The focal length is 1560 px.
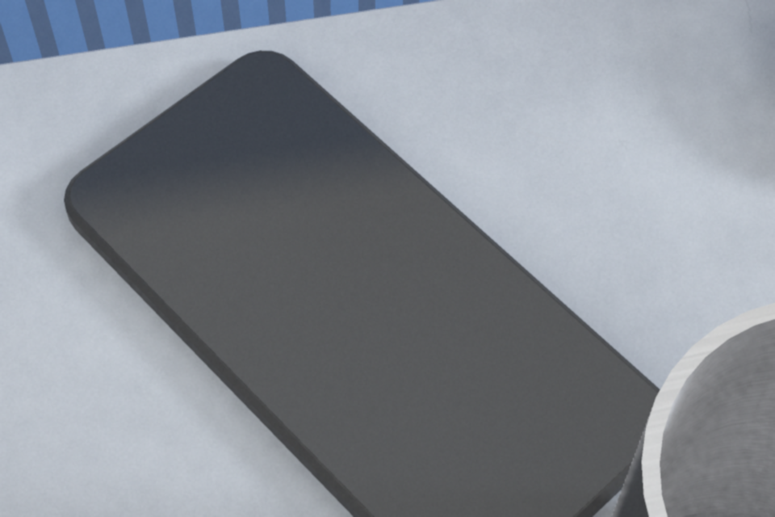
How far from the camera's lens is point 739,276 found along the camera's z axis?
40.5 centimetres

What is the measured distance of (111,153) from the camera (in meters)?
0.413

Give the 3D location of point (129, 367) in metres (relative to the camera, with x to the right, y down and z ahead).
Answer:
(-0.064, 0.027, 0.391)

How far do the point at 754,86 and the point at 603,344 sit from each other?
0.322 ft

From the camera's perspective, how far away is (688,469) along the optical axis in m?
0.339

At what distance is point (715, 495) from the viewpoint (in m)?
0.359

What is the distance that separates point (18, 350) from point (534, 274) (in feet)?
0.435

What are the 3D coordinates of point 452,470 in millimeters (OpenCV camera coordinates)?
(15, 50, 369)

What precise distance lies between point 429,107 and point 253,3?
47.4cm

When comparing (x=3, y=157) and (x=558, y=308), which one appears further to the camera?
(x=3, y=157)

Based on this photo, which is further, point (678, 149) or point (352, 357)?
point (678, 149)

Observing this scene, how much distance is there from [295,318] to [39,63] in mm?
113

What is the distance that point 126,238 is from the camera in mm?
400

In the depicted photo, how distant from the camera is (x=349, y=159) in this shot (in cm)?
41.3

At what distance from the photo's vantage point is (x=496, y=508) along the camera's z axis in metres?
0.365

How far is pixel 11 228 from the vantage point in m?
0.411

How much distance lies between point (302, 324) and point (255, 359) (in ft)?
0.049

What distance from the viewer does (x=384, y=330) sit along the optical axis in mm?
387

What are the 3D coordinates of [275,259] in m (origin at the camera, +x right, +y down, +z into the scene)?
(-0.028, 0.000, 0.397)

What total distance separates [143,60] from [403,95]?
0.242 feet
